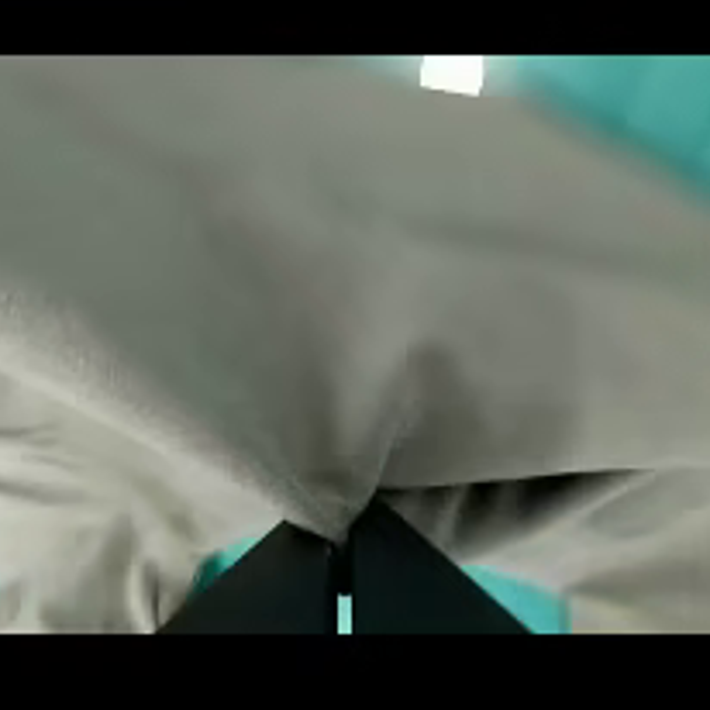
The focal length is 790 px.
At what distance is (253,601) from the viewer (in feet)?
0.36

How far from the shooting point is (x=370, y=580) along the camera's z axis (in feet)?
0.39

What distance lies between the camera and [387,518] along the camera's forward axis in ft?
0.47

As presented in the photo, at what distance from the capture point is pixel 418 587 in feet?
0.38

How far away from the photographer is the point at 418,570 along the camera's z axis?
0.396 feet

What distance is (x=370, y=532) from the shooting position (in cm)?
13.7

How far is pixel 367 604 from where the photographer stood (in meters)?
0.11
